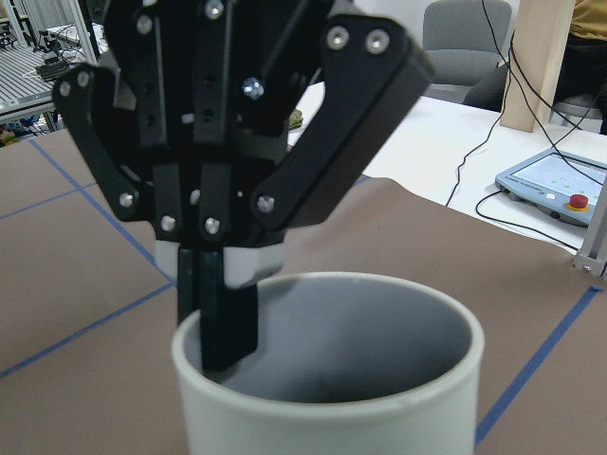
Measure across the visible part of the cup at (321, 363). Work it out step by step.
Actual span: about 8.9 cm
Opposite edges: (174, 363), (480, 363)
Span in pixels = 480 - 174 = 306 px
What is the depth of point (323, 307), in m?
0.163
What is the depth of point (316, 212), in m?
0.147
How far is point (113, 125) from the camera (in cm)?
17.1
